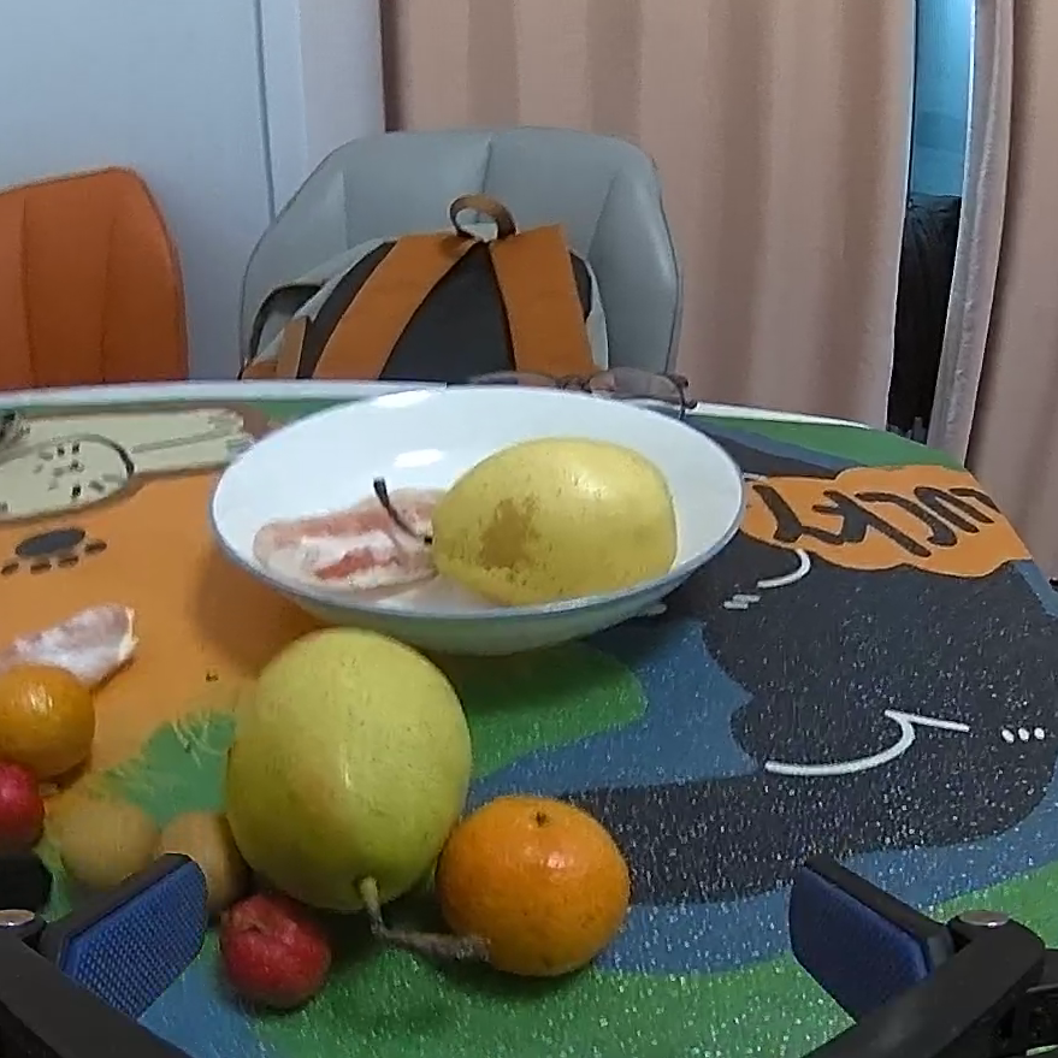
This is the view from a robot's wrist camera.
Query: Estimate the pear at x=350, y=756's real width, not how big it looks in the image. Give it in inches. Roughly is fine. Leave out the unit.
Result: 2
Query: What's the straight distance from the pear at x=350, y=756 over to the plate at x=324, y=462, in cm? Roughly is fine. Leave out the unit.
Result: 23
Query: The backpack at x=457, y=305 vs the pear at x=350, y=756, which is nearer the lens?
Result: pear
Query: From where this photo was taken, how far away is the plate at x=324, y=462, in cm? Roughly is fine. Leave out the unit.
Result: 39
